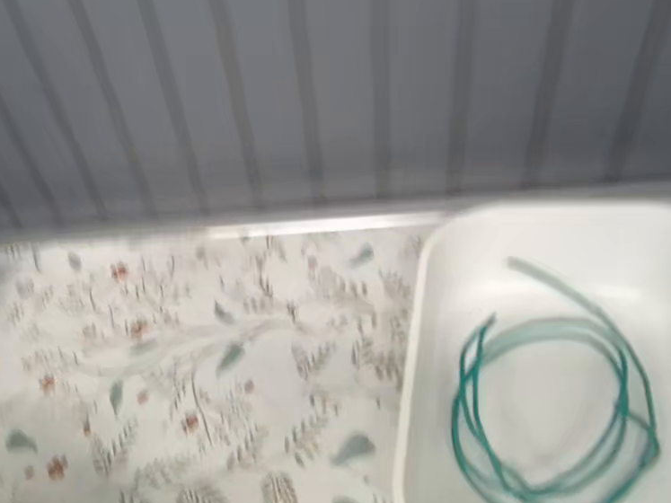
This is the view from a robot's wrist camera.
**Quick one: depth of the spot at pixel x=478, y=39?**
50.1 centimeters

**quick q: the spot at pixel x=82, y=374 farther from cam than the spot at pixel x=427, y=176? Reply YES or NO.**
NO

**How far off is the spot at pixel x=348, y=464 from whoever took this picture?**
39.9 centimeters

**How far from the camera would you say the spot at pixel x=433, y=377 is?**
41.6 centimeters

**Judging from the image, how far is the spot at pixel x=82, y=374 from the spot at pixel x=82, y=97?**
23.5 centimeters

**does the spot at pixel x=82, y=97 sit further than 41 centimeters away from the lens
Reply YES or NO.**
YES

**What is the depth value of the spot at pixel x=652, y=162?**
57.1 centimeters

